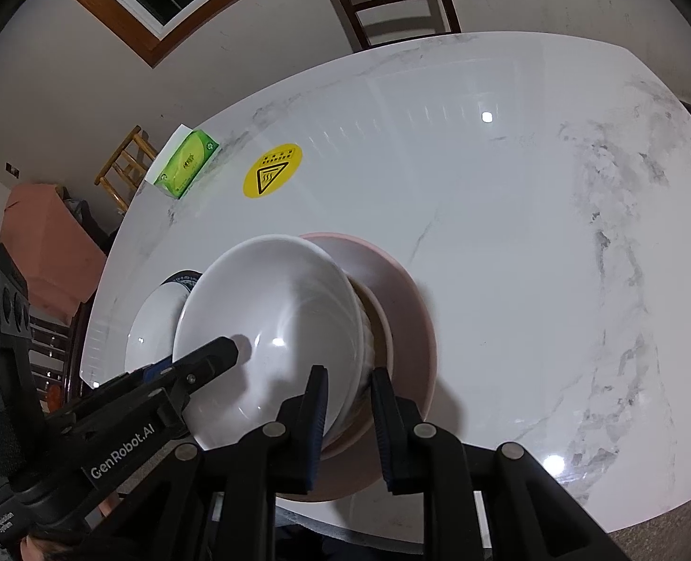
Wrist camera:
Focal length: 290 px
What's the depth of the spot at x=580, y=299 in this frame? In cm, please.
16.1 centimeters.
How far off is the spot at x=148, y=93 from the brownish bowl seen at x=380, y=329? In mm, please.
1580 millimeters.
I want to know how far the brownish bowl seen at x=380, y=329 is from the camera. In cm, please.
13.8 centimeters.
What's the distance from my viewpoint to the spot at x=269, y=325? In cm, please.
17.7 centimeters.
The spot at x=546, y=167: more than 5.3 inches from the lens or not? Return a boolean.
True
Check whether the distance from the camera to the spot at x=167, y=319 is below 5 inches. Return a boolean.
False
